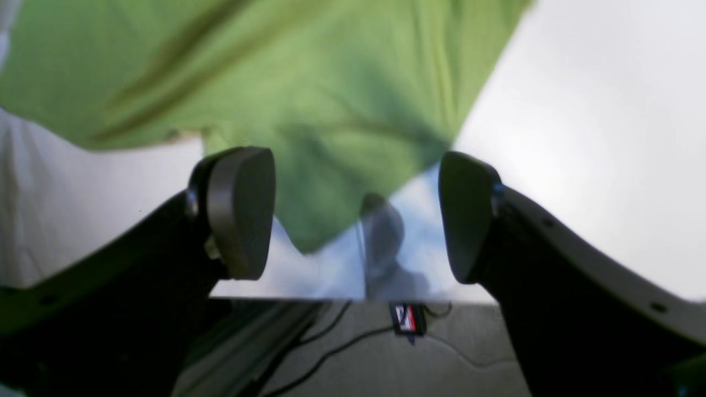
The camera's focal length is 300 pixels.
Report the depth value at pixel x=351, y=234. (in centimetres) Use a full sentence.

Seen from the camera, pixel x=351, y=234 lies at a depth of 22.0 cm.

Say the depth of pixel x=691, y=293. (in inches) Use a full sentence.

Pixel x=691, y=293 sits 6.1 in from the camera.

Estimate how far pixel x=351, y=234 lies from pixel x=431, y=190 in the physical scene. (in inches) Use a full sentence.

The real-world distance between pixel x=431, y=190 and pixel x=351, y=234 is approximately 2.6 in.

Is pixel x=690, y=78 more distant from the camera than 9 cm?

Yes

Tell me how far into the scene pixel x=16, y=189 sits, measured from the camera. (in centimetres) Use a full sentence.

The estimated depth of pixel x=16, y=189 from the camera is 38.5 cm.

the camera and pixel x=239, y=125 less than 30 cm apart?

Yes

